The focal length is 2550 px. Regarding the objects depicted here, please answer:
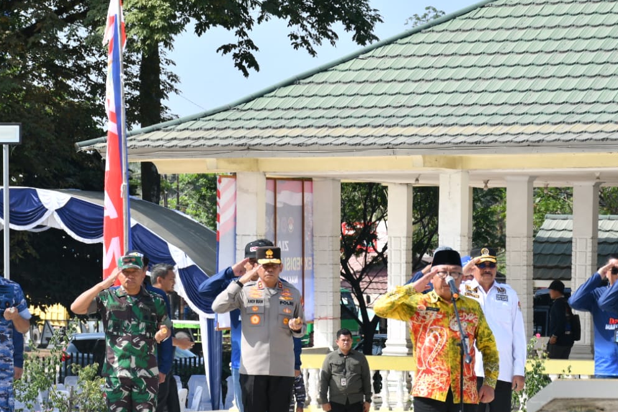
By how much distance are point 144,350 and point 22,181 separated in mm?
38983

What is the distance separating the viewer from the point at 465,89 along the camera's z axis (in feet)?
104

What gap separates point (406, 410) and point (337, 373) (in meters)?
3.64

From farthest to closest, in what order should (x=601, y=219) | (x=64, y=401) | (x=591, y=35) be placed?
1. (x=601, y=219)
2. (x=591, y=35)
3. (x=64, y=401)

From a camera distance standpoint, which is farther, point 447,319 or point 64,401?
point 64,401

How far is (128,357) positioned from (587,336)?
71.4 feet

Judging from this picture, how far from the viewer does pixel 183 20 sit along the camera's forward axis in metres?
53.1

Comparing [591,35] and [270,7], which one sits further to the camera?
[270,7]

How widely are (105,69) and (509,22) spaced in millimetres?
25394

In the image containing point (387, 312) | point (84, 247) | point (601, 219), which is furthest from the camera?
point (84, 247)

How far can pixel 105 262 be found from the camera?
2791cm

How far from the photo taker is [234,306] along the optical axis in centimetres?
1870

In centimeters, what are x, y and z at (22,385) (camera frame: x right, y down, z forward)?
(-321, 201, 2853)

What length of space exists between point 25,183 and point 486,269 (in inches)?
1561

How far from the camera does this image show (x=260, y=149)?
99.8 ft

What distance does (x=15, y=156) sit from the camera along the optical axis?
178 feet

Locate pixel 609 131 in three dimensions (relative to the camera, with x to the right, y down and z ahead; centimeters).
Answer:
(331, -82, 2826)

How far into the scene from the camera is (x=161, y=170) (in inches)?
1329

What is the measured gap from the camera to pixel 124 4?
166 ft

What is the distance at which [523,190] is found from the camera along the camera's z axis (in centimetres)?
3544

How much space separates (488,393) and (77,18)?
136 ft

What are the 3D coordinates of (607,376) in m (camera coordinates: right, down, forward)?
(2.25, 1.29, 19.32)

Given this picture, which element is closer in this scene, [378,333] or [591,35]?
[591,35]
